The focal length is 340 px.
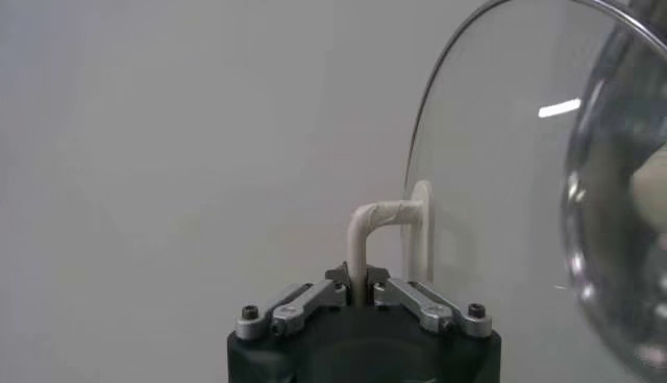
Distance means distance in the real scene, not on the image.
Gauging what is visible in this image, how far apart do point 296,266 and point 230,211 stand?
0.439ft

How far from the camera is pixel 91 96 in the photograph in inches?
22.66

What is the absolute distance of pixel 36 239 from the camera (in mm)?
576

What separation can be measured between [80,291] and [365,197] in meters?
0.496

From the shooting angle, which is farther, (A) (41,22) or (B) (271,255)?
(A) (41,22)

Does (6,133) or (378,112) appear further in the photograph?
(6,133)

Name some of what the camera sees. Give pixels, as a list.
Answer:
- glass [500, 177]

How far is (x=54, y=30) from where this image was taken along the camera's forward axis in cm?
59.1

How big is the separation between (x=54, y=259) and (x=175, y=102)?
0.336m

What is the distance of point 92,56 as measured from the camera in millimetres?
580

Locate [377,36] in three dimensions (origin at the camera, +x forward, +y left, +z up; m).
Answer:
(0.525, -0.065, 0.240)

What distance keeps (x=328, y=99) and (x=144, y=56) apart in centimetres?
32.2

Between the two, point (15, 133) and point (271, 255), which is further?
point (15, 133)

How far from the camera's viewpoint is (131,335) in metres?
0.542

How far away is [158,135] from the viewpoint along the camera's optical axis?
21.91 inches

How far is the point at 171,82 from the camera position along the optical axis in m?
0.558

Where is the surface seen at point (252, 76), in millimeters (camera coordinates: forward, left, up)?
(543, 131, 185)

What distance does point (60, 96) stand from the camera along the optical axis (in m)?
0.583
